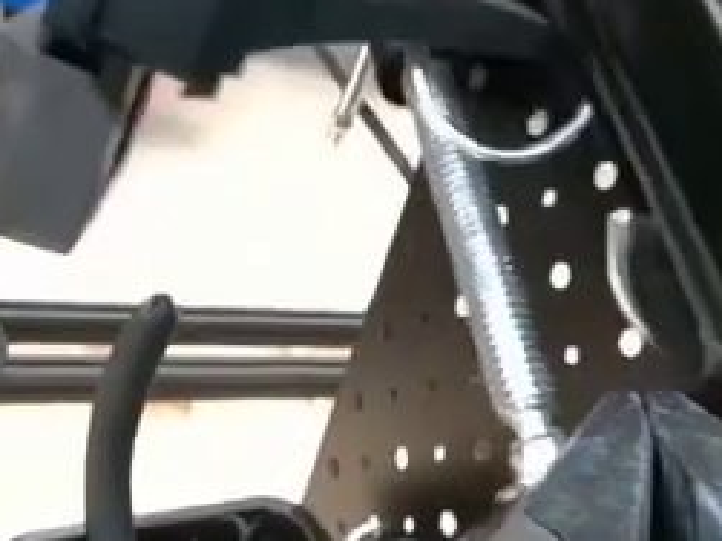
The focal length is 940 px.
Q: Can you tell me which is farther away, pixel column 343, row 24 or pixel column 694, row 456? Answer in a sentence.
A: Of the two, pixel column 343, row 24 and pixel column 694, row 456, the farther is pixel column 343, row 24.
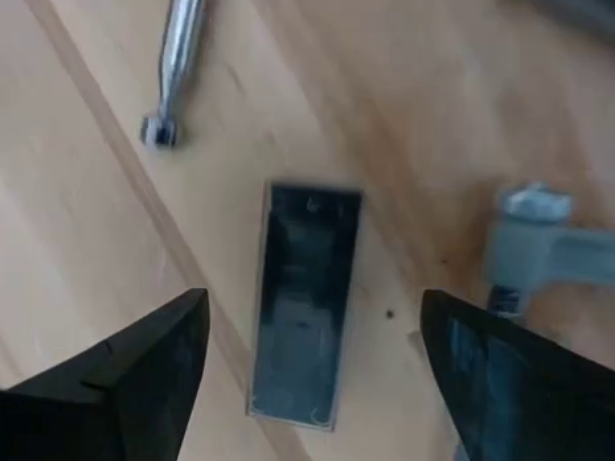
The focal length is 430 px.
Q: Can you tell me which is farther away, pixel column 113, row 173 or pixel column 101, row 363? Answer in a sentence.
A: Of the two, pixel column 113, row 173 and pixel column 101, row 363, the farther is pixel column 113, row 173.
